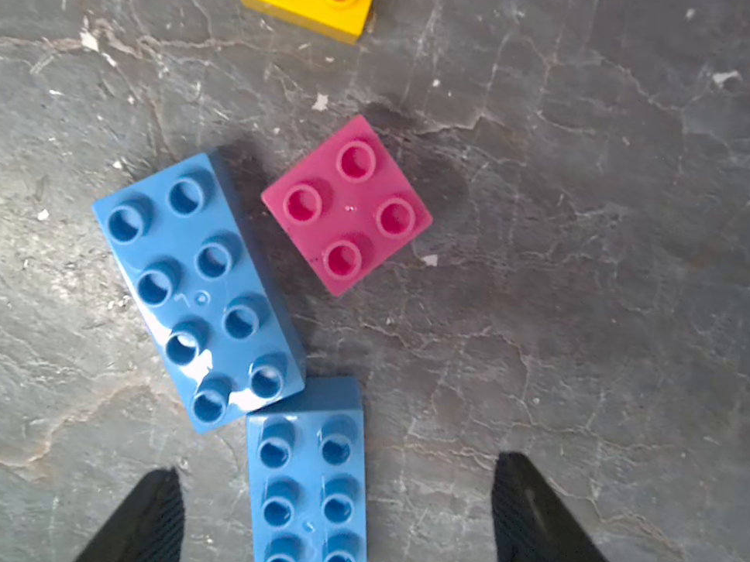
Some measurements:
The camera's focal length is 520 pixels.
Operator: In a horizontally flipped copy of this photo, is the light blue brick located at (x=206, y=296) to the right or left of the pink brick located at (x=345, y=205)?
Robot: Right
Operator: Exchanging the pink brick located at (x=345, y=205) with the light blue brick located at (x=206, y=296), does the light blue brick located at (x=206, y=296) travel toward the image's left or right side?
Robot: Right
